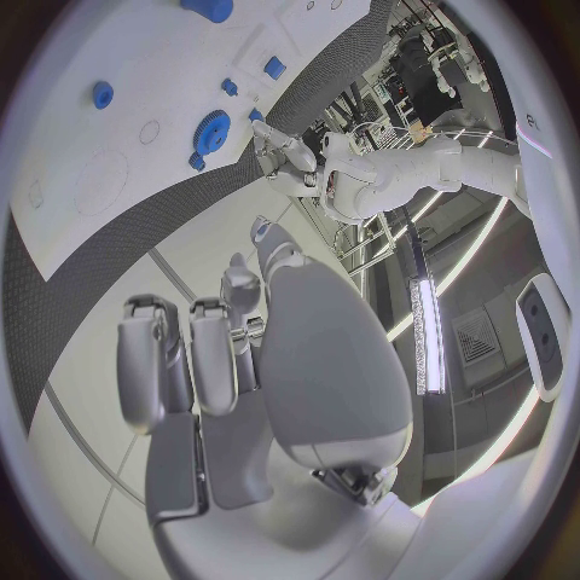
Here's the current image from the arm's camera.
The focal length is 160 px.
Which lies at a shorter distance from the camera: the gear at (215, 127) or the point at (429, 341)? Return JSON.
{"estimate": "gear at (215, 127)"}
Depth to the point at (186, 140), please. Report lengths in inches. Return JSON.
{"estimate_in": 6.3}
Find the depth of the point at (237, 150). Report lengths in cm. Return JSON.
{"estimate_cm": 30.5}
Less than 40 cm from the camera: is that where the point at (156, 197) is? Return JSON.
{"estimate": true}
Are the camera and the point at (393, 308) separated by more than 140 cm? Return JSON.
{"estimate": true}
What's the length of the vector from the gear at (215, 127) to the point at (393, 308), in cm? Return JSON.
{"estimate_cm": 297.2}
